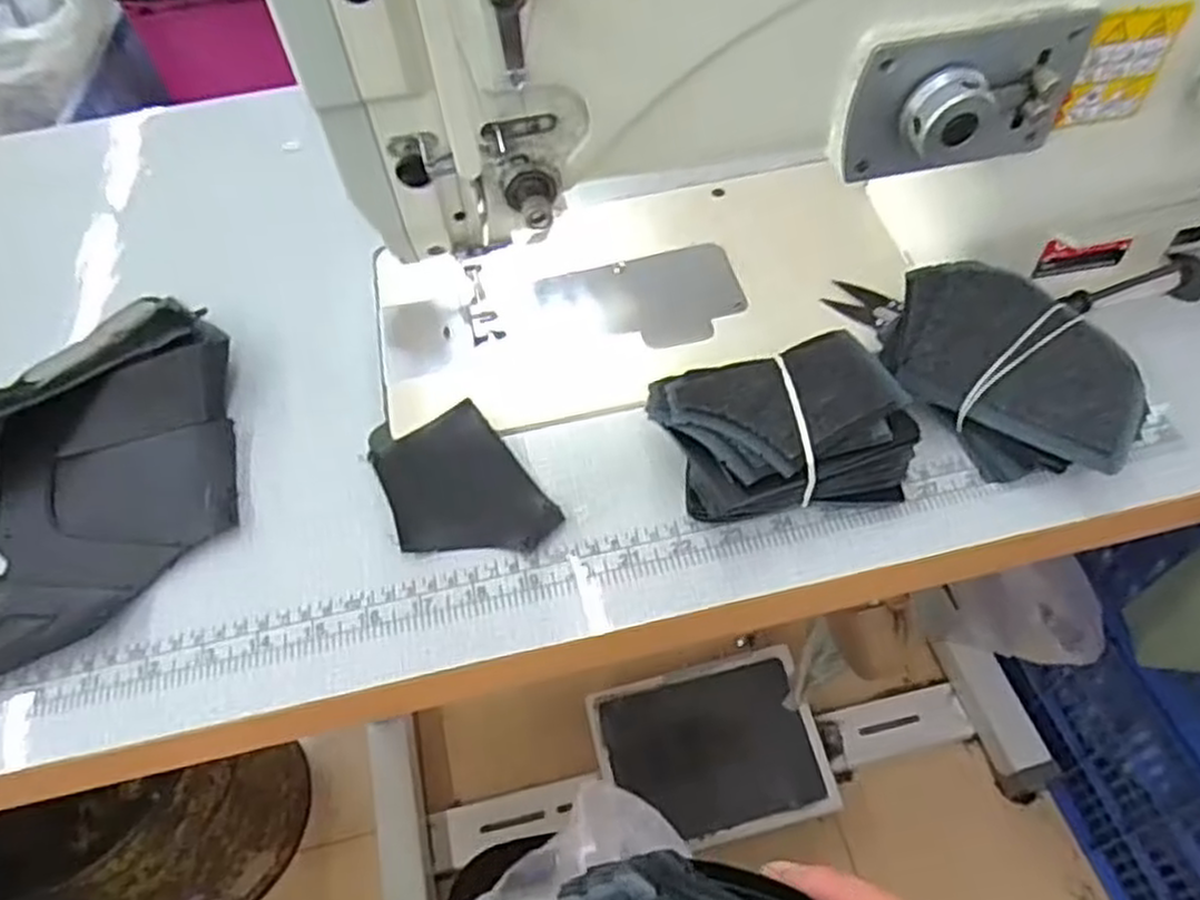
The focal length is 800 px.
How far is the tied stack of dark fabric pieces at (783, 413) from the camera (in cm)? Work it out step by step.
Edge pixels: (685, 492), (919, 427)
Real span: about 12.0 cm
Span in the image = sqrt((919 - 685)^2 + (492 - 427)^2) = 243 px
Depth = focal length * real span / span in the image = 800 * 12.0 / 243 = 39.5 cm
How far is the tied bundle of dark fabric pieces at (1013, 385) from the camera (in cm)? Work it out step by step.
Edge pixels: (902, 305), (1125, 462)
Real span: about 13.7 cm
Span in the image = sqrt((1125 - 902)^2 + (462 - 305)^2) = 273 px
Depth = focal length * real span / span in the image = 800 * 13.7 / 273 = 40.1 cm
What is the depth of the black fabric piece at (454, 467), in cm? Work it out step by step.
Edge pixels: (389, 508), (561, 508)
Real span: about 8.9 cm
Span in the image = 561 - 389 = 172 px
Depth = focal length * real span / span in the image = 800 * 8.9 / 172 = 41.4 cm
